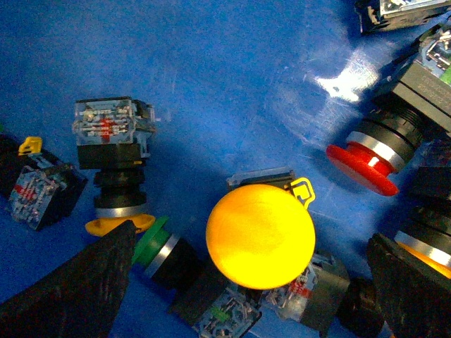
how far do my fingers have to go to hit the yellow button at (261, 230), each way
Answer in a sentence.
You'd move 0.1 in right, 0.2 in up and 0.2 in back.

